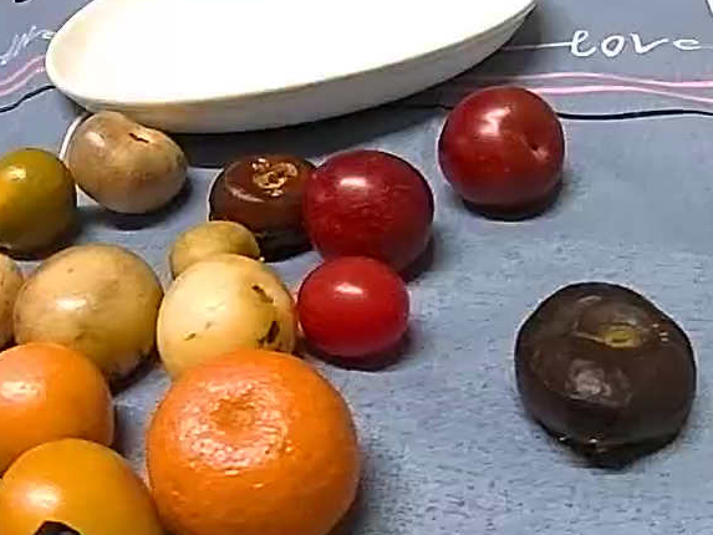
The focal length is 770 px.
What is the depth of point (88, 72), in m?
0.352
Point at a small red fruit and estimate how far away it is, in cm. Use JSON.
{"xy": [351, 311], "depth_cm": 19.5}
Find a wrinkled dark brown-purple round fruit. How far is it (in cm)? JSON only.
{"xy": [600, 362], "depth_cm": 16.9}
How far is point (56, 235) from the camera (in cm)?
26.2
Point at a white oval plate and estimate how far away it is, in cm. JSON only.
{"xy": [302, 25], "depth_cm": 39.2}
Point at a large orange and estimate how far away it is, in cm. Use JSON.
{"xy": [254, 458], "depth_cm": 14.2}
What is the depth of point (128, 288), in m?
0.200
